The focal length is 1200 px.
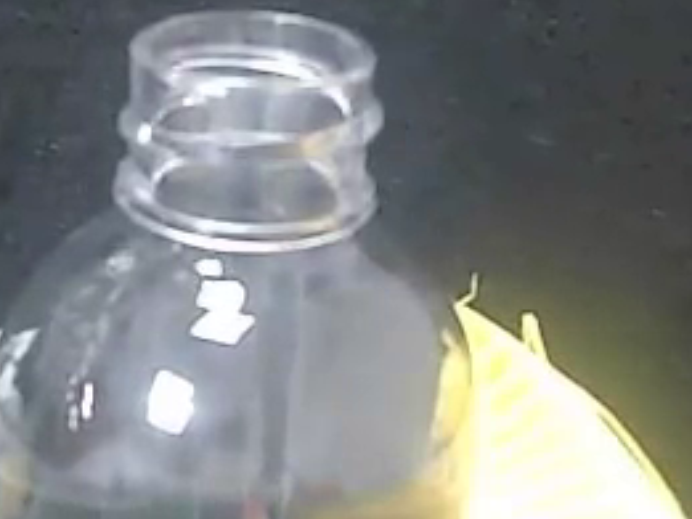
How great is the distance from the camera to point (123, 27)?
0.728 feet

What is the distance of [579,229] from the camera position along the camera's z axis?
0.215m

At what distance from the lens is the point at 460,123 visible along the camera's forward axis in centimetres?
22.2

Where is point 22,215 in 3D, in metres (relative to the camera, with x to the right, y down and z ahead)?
(-0.055, -0.007, 0.200)

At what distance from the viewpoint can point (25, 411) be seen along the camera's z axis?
0.109 meters

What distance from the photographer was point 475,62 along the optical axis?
230 millimetres

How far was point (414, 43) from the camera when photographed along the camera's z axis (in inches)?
9.06

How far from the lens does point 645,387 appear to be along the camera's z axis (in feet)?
0.661

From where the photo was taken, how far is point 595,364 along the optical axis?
0.202 m
